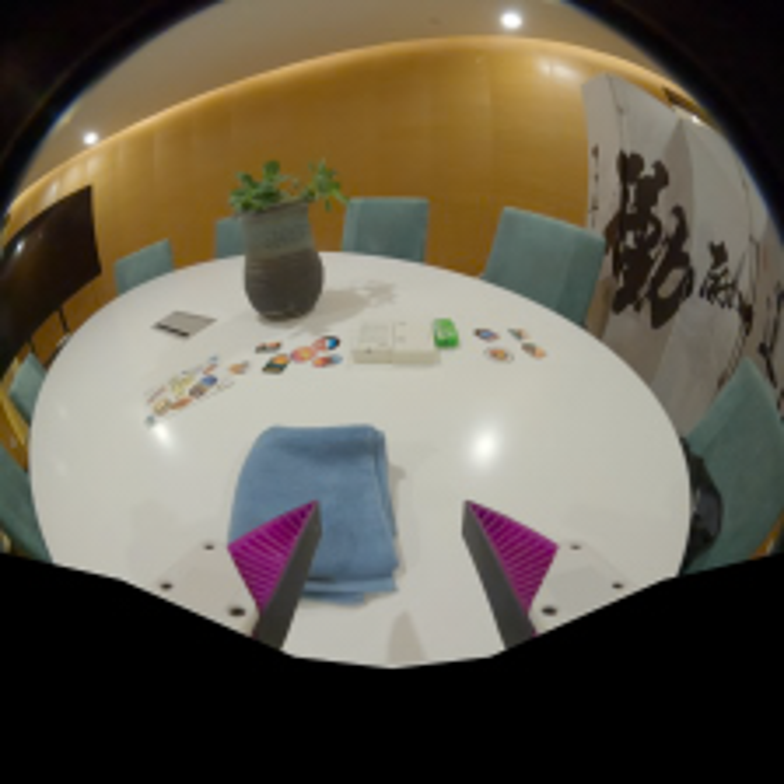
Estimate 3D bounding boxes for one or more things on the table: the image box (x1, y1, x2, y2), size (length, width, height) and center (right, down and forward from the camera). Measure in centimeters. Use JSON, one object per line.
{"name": "blue folded towel", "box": [228, 427, 399, 602], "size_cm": [17.8, 16.6, 6.7], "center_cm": [-8.2, 12.6, 29.4]}

